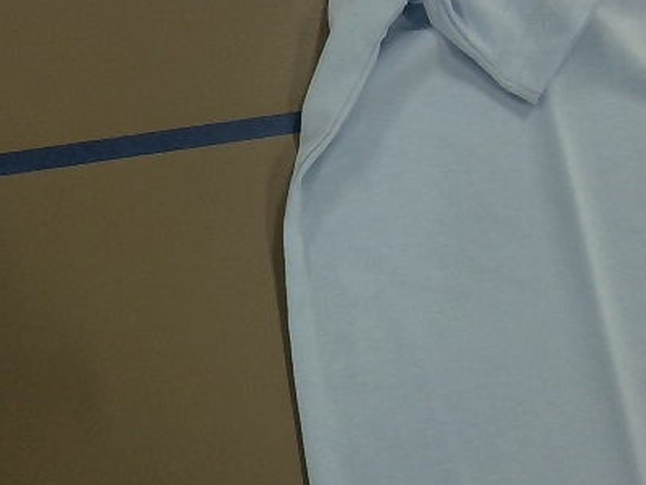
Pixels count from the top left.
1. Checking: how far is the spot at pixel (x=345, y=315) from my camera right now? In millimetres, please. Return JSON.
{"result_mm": 320}
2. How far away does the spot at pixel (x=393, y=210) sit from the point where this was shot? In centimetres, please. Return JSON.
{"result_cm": 33.4}
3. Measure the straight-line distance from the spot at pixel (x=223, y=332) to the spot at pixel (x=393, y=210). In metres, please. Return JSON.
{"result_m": 0.092}
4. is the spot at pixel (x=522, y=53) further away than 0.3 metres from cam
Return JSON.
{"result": true}
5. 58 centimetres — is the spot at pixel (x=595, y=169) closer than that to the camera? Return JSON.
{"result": true}
